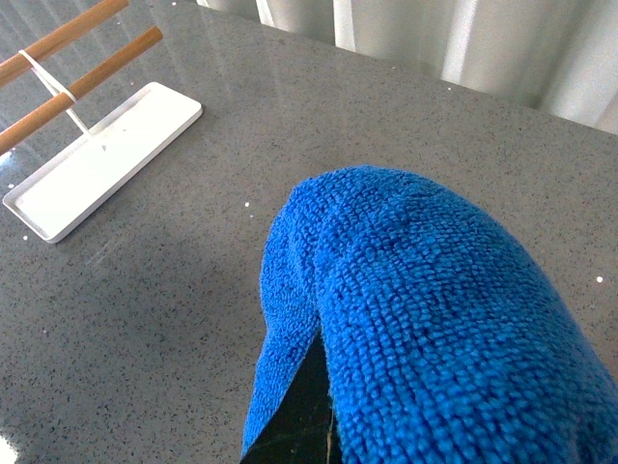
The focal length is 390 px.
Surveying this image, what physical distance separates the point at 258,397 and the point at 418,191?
7.3 centimetres

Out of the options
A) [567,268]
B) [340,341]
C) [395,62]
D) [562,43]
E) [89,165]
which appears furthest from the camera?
[395,62]

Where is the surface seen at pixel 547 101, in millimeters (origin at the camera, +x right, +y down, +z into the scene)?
(288, -163, 460)

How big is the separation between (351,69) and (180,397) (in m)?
0.454

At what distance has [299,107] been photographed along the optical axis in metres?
0.500

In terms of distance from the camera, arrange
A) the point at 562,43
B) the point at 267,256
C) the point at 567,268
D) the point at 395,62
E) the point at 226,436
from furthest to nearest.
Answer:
1. the point at 395,62
2. the point at 562,43
3. the point at 567,268
4. the point at 226,436
5. the point at 267,256

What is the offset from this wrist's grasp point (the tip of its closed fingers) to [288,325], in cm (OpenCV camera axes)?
(-1.3, 0.1, 0.3)

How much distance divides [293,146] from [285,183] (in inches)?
2.23

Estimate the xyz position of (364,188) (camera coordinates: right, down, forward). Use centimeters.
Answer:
(1.3, -1.1, 9.0)

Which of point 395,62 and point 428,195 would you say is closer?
point 428,195

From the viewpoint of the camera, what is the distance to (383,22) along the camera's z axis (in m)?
0.507

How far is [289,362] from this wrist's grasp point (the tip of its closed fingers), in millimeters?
17

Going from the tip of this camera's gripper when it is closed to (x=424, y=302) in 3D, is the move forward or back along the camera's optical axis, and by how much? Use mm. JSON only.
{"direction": "back", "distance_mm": 35}

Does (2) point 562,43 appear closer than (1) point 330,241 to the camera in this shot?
No

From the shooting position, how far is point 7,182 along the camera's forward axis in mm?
497

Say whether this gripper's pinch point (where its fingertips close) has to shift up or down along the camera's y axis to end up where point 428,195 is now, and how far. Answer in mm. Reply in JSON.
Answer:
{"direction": "up", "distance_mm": 32}

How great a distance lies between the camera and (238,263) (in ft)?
1.278

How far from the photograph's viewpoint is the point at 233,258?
393 millimetres

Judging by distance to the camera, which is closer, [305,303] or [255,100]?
[305,303]

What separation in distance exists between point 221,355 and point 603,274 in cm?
34.6

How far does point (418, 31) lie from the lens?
1.681 ft

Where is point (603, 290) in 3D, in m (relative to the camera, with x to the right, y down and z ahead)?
(0.254, 0.046, 0.328)

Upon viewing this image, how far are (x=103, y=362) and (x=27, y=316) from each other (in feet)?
0.360

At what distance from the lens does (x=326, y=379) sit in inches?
2.63

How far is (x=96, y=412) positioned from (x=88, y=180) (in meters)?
0.281

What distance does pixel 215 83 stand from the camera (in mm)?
552

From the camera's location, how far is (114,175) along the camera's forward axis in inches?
18.65
